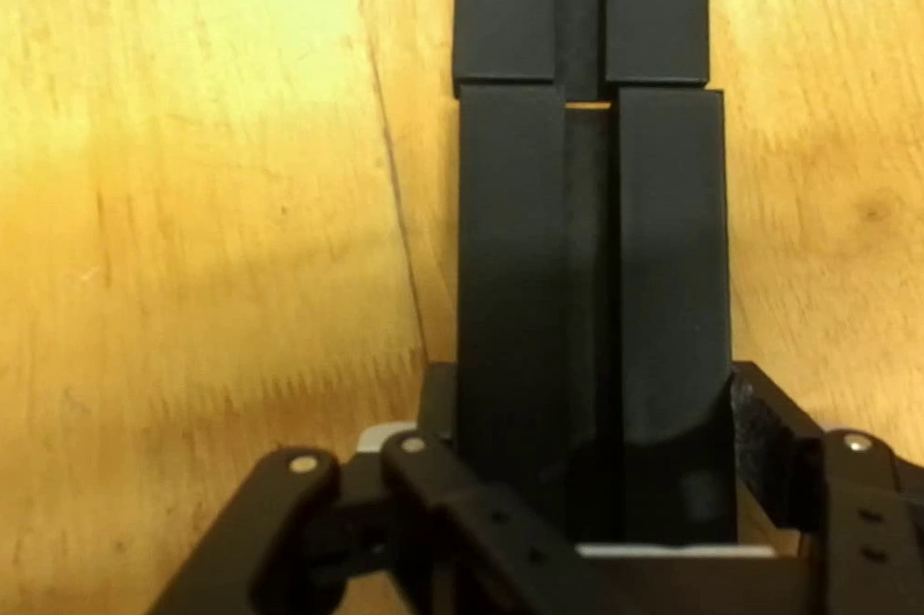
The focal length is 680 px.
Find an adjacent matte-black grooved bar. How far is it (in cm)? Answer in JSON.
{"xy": [514, 288], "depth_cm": 15.8}
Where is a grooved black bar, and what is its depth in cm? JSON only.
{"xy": [674, 285], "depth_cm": 15.8}
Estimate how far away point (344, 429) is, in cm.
17.2
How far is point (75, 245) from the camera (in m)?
0.18
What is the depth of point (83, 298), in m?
0.18
